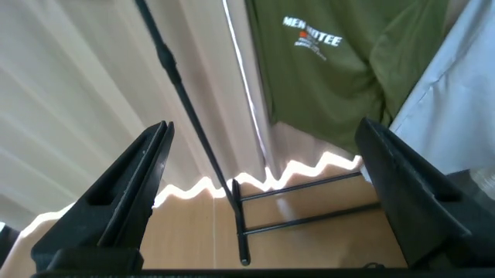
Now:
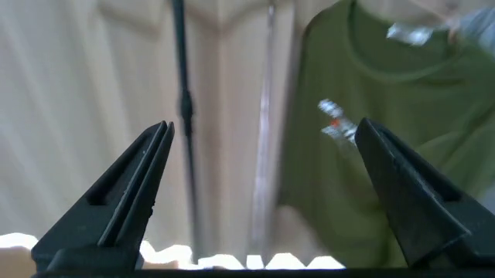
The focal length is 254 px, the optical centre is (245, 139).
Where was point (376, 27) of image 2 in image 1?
out of view
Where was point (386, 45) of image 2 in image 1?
out of view
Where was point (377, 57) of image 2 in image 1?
out of view
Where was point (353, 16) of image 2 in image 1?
out of view
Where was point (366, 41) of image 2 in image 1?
out of view
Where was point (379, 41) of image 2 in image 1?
out of view
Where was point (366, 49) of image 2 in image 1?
out of view
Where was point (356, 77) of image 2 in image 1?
out of view
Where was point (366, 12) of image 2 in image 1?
out of view
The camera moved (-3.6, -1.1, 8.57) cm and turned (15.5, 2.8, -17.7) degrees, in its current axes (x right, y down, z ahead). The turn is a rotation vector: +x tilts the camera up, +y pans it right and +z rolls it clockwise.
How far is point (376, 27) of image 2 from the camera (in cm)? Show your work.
Same point in image 1: out of view, so can't triangulate
Depth by eye ≈ 35.6 cm
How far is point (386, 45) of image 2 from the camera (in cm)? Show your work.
Same point in image 1: out of view, so can't triangulate
Depth by eye ≈ 34.7 cm
